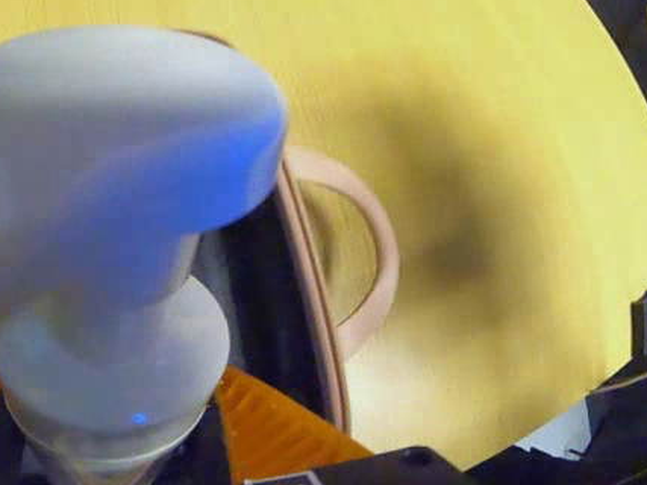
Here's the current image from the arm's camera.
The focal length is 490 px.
please estimate depth for point (x=282, y=85)
A. 19.8 cm
B. 9.9 cm
C. 39.6 cm
Answer:
C. 39.6 cm
What's the distance from my viewpoint to point (x=125, y=2)?
A. 35.6 cm
B. 19.4 cm
Answer:
A. 35.6 cm
Which of point (x=379, y=76) and point (x=115, y=464) is at the greater distance from the camera?
A. point (x=379, y=76)
B. point (x=115, y=464)
Answer:
A. point (x=379, y=76)
Between point (x=115, y=464) and point (x=282, y=85), what's the distance?
A. 70.6 cm
B. 36.5 cm
Answer:
B. 36.5 cm
Of point (x=352, y=281) and point (x=411, y=61), which one is farther from the camera?
A. point (x=411, y=61)
B. point (x=352, y=281)
Answer:
A. point (x=411, y=61)
